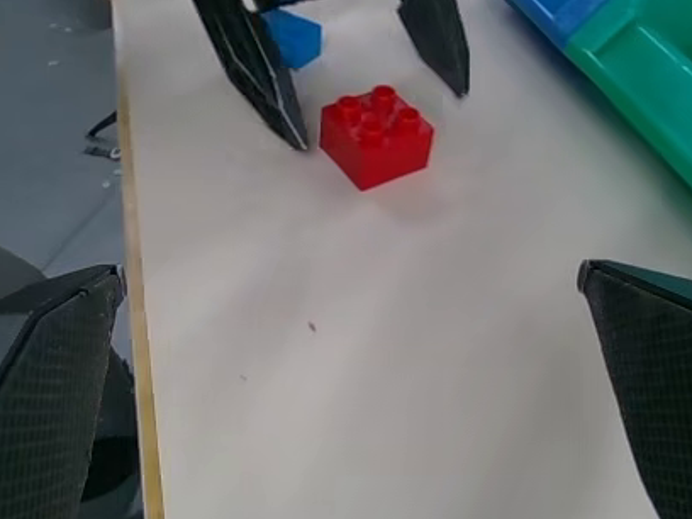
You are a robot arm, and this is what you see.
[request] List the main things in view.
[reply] A red toy brick, a blue object, dark gripper fingers, and green and blue plastic items are on or above a white table.
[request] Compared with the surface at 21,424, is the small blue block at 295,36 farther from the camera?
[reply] Yes.
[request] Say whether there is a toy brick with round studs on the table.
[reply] Yes, there is.
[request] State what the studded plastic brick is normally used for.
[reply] Building toy structures
